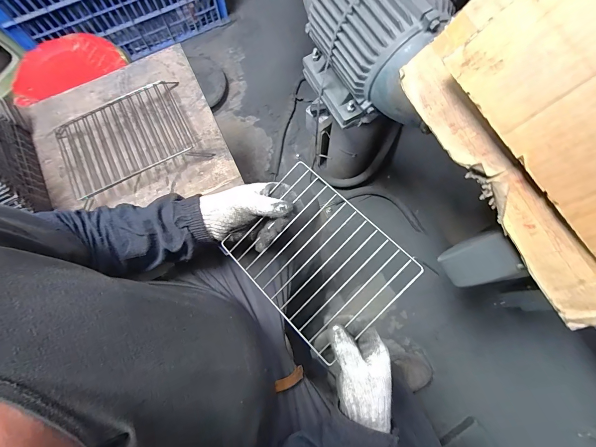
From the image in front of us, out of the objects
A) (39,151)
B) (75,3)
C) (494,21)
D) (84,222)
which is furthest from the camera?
(75,3)

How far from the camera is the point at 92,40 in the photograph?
88.2 centimetres

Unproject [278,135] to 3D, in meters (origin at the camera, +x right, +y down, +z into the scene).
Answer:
(-0.079, -0.362, 1.200)

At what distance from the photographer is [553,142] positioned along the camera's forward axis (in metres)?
0.28

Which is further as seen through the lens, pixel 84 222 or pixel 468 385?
pixel 468 385

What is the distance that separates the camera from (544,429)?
0.91 m

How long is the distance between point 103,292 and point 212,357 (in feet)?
0.45

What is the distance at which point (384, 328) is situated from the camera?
100.0cm

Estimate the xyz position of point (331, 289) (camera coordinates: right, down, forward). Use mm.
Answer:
(76, 146, 654)

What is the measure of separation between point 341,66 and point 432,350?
902 millimetres

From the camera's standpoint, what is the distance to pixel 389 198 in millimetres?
1103

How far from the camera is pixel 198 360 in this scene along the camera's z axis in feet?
1.05

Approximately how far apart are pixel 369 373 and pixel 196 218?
32.3 cm

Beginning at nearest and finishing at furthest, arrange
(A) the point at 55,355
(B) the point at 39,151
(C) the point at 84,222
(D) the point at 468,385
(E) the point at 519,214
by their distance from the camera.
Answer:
(A) the point at 55,355 → (E) the point at 519,214 → (C) the point at 84,222 → (B) the point at 39,151 → (D) the point at 468,385

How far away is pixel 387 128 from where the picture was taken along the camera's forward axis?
2.668 feet

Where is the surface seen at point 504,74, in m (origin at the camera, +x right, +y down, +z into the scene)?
(0.207, -0.149, 0.293)

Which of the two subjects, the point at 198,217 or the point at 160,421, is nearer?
the point at 160,421

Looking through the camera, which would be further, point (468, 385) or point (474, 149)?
point (468, 385)

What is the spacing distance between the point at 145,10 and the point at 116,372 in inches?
56.37

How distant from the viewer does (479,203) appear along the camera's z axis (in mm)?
949

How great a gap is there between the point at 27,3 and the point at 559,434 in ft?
7.31

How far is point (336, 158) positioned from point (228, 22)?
0.96 metres

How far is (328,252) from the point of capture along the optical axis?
0.67m
